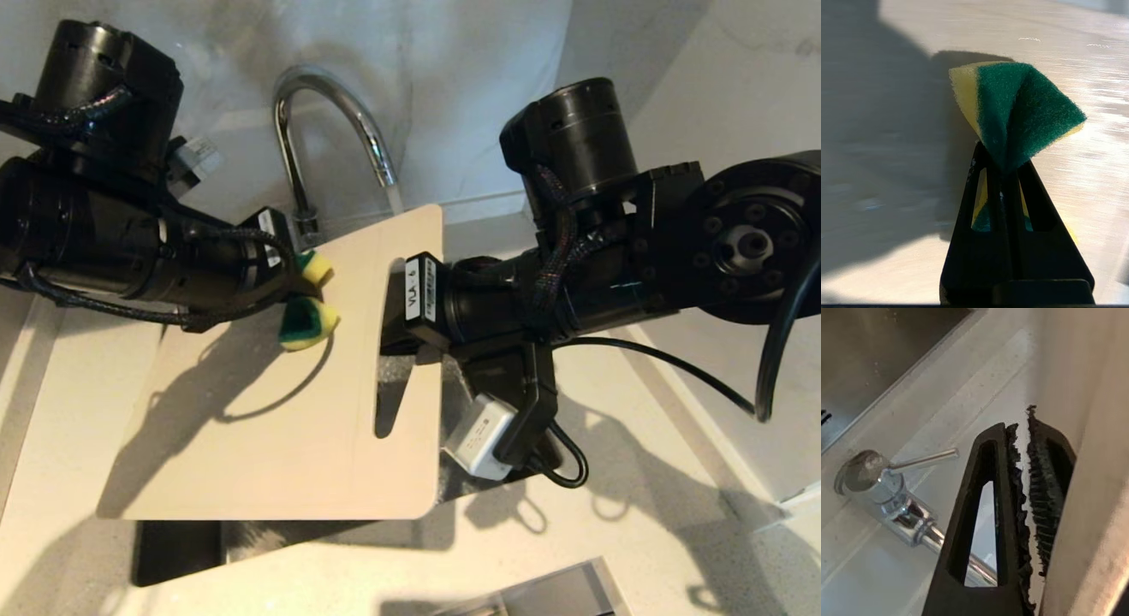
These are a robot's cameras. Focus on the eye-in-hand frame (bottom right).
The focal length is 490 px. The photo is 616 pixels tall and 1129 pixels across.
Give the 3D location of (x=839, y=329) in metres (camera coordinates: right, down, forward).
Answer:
(-0.164, -0.158, 0.573)

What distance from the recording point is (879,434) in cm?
54.6

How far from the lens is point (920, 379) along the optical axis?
55.7 cm

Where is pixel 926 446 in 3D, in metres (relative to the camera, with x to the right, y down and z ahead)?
(-0.064, -0.020, 0.617)

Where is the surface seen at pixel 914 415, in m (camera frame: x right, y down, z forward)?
(-0.076, -0.057, 0.589)

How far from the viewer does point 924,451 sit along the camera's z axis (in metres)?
0.611

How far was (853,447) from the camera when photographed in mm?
515

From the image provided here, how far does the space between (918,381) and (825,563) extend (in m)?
0.232

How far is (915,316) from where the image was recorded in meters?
0.588

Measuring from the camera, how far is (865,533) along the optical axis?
56.6 cm

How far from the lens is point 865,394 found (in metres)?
0.539

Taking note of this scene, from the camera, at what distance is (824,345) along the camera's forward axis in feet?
1.845

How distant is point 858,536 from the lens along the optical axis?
0.563 metres
